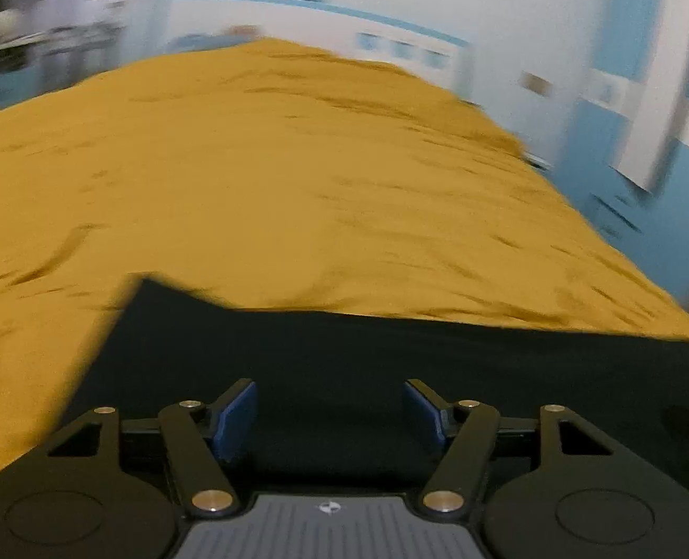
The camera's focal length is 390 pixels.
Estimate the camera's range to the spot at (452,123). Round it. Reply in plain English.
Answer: The camera is 133 cm from the spot at (452,123).
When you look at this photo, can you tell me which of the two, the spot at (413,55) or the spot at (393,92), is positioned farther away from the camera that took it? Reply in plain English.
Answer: The spot at (413,55) is more distant.
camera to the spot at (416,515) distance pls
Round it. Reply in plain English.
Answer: About 6 cm.
